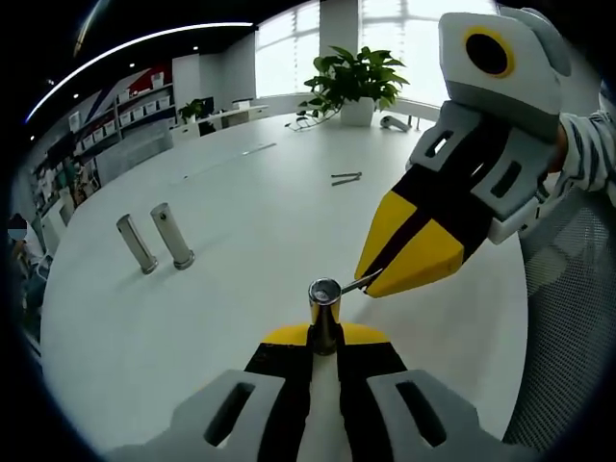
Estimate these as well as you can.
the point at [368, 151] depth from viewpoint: 44 cm.
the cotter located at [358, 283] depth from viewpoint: 10 cm.
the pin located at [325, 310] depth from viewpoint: 8 cm.
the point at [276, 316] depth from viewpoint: 14 cm.
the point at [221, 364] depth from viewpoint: 10 cm.
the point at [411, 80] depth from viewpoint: 163 cm.
